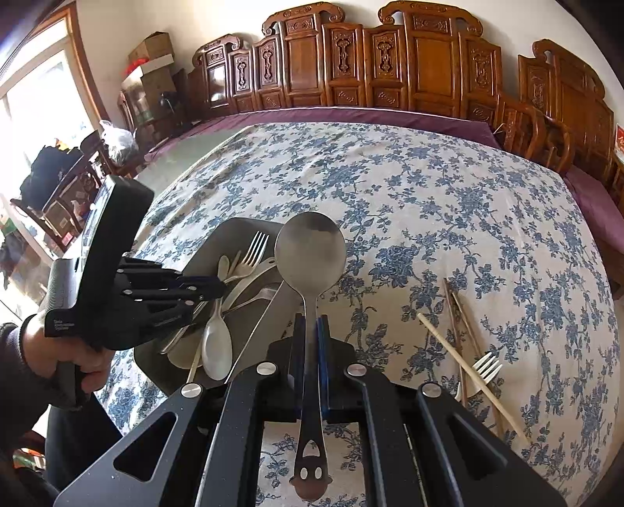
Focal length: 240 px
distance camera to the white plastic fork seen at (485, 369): 16.1 centimeters
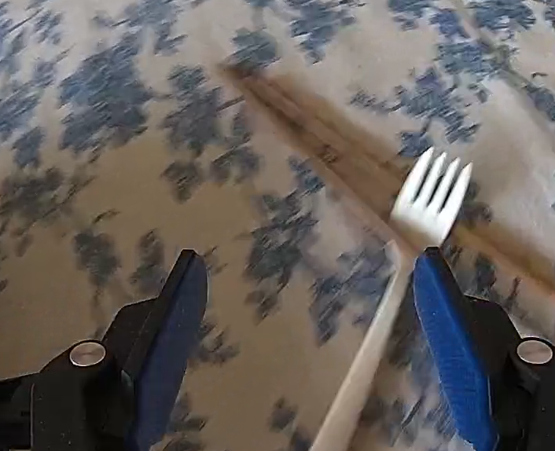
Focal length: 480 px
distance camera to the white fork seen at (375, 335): 18.1 centimeters
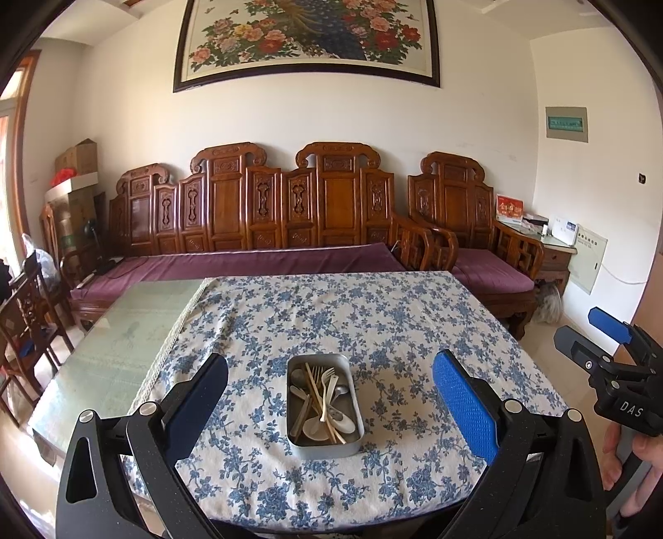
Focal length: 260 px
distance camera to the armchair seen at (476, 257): 141.8 centimeters
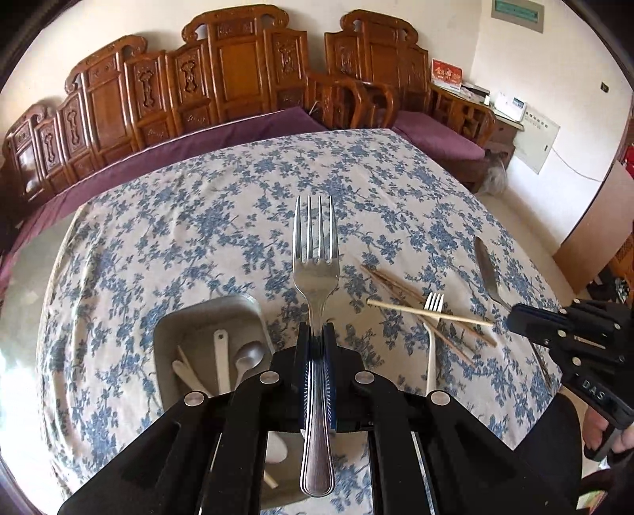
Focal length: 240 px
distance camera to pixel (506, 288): 31.7 centimeters
